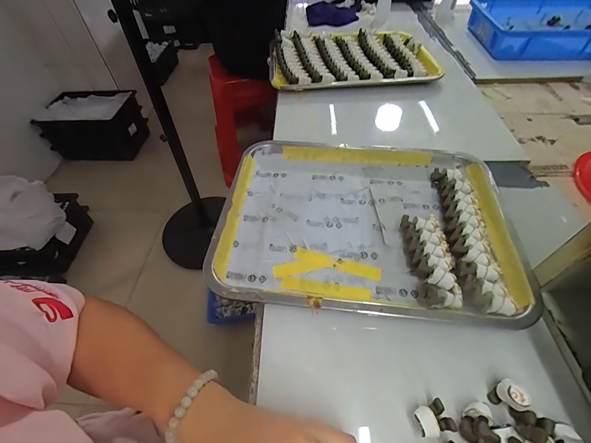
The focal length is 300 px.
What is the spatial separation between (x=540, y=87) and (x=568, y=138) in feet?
0.563

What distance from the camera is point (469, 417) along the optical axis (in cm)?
24.6

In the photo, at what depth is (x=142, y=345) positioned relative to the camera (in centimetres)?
27.5

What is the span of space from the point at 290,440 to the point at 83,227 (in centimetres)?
145.7

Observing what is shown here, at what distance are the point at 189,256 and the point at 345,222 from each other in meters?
1.035

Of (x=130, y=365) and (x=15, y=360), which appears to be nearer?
(x=15, y=360)

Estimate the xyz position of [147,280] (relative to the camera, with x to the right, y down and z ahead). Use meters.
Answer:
(-0.605, 0.241, 1.205)

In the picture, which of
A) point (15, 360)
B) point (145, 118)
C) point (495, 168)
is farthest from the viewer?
point (145, 118)

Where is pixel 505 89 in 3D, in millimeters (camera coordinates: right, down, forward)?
(429, -269, 603)

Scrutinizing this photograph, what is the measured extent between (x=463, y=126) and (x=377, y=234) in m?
0.281

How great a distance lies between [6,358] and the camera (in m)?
0.182

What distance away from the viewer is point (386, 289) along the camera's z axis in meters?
0.325

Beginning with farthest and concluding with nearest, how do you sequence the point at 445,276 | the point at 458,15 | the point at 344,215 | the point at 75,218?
the point at 75,218 > the point at 458,15 > the point at 344,215 > the point at 445,276

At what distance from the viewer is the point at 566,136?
19.80 inches

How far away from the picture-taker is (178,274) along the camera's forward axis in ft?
4.042

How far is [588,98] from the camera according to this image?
57.4 cm

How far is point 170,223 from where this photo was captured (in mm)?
1388

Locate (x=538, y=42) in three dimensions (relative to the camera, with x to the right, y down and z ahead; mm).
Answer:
(518, -382, 630)

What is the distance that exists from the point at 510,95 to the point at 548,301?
1.566 feet

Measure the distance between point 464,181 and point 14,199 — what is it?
5.452 ft

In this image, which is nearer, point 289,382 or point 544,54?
point 289,382

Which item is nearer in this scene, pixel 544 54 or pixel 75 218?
pixel 544 54

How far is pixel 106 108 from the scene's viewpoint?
5.475ft
